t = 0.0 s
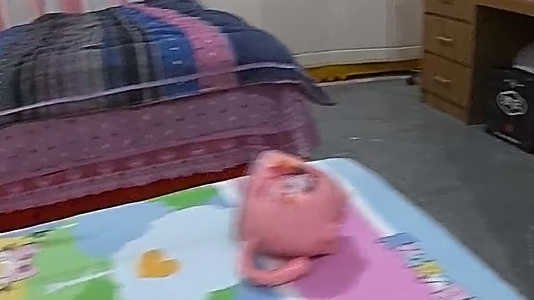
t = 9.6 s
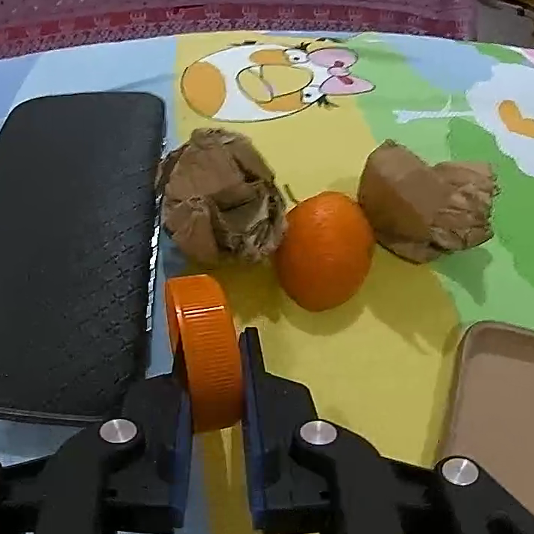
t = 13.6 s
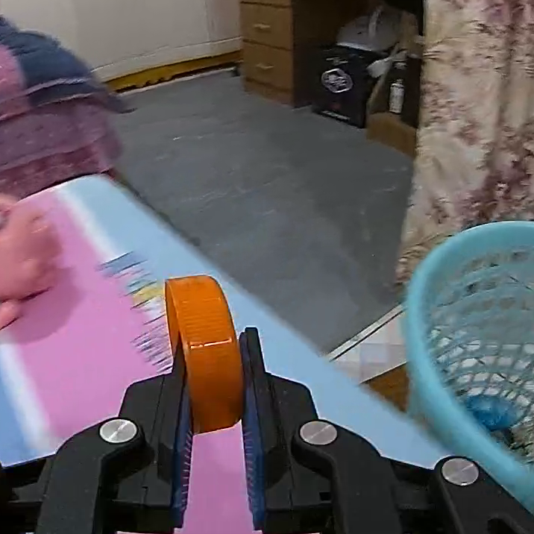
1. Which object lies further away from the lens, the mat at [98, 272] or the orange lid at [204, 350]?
mat
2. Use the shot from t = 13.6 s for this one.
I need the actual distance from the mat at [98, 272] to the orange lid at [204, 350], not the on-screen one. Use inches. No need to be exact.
10
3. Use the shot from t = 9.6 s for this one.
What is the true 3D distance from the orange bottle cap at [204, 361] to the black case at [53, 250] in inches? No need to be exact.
3
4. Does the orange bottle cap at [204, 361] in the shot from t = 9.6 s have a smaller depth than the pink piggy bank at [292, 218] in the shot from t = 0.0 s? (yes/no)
Yes
